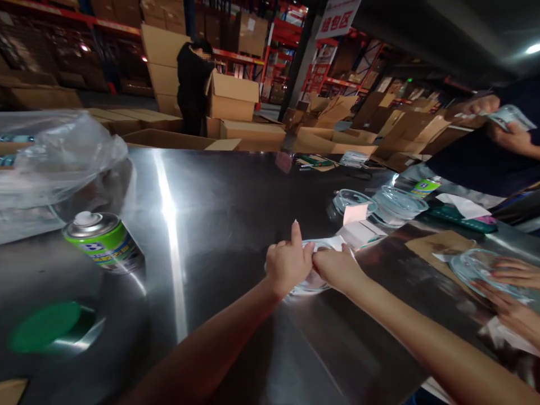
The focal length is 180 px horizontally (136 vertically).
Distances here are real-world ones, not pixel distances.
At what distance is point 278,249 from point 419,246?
52.4cm

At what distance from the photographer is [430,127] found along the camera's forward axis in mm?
2796

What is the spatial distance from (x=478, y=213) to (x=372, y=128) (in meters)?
5.937

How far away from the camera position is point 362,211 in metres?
0.540

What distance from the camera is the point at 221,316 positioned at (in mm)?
256

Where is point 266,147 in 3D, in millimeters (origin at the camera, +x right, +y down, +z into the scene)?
(-46, -790, 1912)

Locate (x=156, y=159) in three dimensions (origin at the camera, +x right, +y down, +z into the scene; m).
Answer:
(-2.245, -1.123, 3.423)

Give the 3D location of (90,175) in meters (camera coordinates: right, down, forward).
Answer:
(-0.419, -0.082, 0.400)

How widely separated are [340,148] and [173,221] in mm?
3226

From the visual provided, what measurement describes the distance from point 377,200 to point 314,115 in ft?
13.377

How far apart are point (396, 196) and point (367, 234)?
304 millimetres

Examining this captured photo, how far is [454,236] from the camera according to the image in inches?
26.39

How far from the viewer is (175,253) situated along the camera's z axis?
3683 millimetres

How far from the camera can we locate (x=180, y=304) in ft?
15.301

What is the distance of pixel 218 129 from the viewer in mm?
2082

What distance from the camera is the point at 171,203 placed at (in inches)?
128.09

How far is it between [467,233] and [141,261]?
120.1 cm

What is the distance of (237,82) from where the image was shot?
163.9 centimetres
